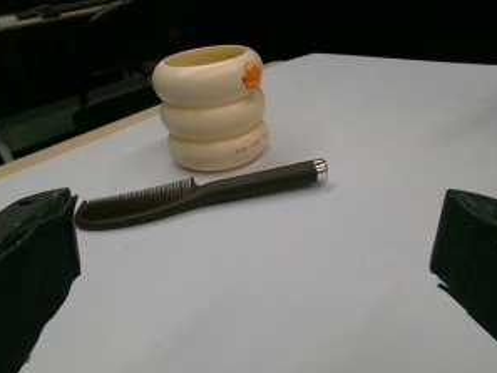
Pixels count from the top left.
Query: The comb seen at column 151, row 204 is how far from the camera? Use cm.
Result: Roughly 29.8 centimeters.
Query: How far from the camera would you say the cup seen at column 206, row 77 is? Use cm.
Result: Roughly 29.6 centimeters.
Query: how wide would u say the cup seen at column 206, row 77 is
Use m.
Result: Roughly 0.095 meters.
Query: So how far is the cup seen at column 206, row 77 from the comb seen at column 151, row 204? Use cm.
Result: Roughly 11.3 centimeters.
